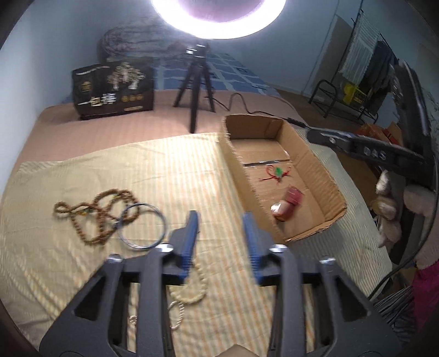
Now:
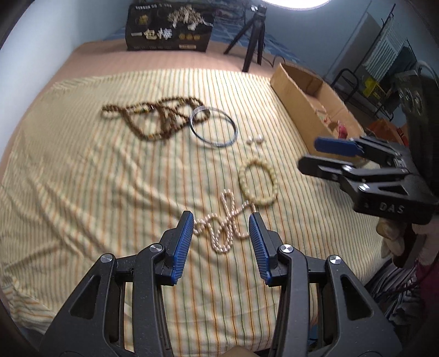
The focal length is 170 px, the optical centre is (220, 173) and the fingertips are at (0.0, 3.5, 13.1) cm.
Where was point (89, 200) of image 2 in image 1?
[60, 291]
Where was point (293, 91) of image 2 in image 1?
[233, 159]
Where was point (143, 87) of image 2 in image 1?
[86, 177]
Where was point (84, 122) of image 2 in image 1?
[44, 219]
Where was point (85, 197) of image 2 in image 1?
[57, 288]
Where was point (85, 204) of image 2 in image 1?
[58, 293]
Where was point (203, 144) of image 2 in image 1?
[133, 246]
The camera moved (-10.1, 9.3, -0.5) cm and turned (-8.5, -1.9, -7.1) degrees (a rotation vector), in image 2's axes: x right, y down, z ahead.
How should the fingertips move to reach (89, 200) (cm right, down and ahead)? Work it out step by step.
Match in image 1: (60, 291)
Lens distortion: too large to triangulate
Depth by eye ≈ 14.3 cm
Right of the camera ≈ -14.3 cm
Down from the camera ≈ 3.0 cm
Offset = (right, down, depth) - fingertips = (-14.3, 3.0, 14.3) - (0.0, 3.5, 13.1) = (-14.3, -0.5, 1.2) cm
Between the fingers? no
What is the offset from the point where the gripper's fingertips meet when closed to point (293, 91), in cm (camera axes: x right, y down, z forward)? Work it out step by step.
Match in image 1: (233, 159)
Lens distortion: too large to triangulate
Depth by eye ≈ 26.4 cm
Right of the camera ≈ 13.6 cm
Down from the camera ≈ -15.2 cm
Offset = (right, down, depth) - fingertips = (13.6, -15.2, 26.4) - (0.0, 3.5, 13.1) = (13.6, -18.7, 13.3) cm
Between the fingers? no
